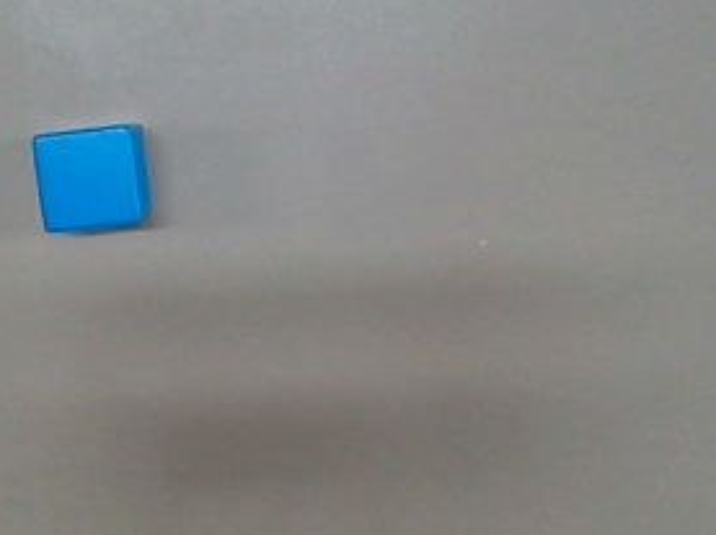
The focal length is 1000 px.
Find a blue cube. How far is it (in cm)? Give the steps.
Pixel: (94, 171)
Endpoints: (37, 185), (147, 173)
Size in pixels = sqrt((147 - 37)**2 + (185 - 173)**2) = 111 px
Actual size ~ 5.6 cm
Depth = focal length * actual size / size in pixels = 1000 * 5.6 / 111 = 50.5 cm
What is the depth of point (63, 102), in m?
0.542
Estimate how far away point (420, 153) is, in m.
0.543
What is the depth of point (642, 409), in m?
0.562
